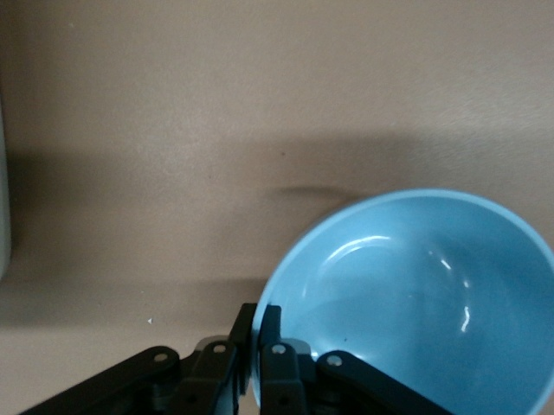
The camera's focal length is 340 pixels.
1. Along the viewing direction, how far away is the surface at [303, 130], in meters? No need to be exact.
Approx. 0.17 meters
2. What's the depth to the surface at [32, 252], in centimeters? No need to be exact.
Approx. 18 centimeters
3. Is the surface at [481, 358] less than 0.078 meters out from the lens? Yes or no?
No
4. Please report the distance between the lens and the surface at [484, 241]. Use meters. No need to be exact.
Approx. 0.15 meters
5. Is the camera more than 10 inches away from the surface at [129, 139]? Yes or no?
No
